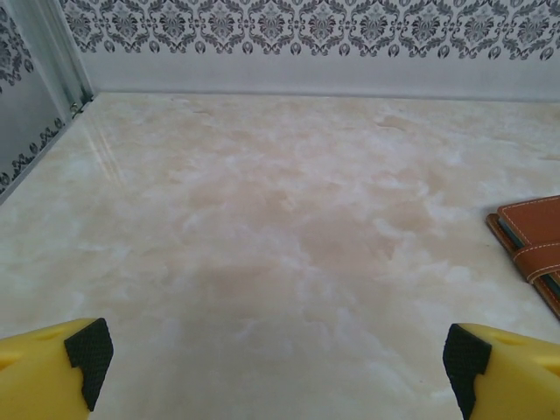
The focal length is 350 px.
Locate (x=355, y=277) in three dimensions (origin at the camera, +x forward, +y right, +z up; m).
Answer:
(0.242, 0.057, -0.046)

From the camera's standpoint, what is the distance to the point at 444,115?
393mm

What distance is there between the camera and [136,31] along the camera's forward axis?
16.70 inches

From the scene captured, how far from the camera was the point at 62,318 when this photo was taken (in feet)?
0.73

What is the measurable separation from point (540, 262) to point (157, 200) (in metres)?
0.29

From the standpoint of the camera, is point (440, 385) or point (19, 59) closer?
point (440, 385)

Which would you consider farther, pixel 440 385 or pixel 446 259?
pixel 446 259

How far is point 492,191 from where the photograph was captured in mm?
303

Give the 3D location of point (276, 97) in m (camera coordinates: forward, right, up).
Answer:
(0.426, 0.003, 0.143)

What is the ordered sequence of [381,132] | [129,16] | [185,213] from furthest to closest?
[129,16] → [381,132] → [185,213]

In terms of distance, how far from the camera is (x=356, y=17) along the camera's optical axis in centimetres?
39.3

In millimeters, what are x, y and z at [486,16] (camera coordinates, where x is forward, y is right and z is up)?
(379, 236, 219)

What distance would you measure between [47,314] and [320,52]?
391 millimetres

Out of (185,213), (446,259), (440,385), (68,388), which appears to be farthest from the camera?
(185,213)

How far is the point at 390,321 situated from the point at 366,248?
5.9 centimetres

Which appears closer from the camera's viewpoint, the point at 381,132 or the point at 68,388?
the point at 68,388

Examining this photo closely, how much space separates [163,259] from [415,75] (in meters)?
0.38

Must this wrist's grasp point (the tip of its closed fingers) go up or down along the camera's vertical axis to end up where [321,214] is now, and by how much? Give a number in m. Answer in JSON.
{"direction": "up", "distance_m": 0.033}

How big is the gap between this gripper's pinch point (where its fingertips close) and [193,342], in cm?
13.5

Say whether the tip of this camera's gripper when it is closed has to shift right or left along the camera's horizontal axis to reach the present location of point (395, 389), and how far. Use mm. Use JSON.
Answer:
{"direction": "right", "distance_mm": 66}

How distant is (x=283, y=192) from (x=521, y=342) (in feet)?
0.78

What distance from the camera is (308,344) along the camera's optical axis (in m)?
0.21

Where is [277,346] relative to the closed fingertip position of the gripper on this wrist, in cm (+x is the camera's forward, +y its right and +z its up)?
(11.5, 0.1, -4.7)

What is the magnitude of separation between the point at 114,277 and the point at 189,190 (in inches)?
3.95

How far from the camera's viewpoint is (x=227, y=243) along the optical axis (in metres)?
0.27

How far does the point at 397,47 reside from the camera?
1.346 feet

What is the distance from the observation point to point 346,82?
1.458 ft
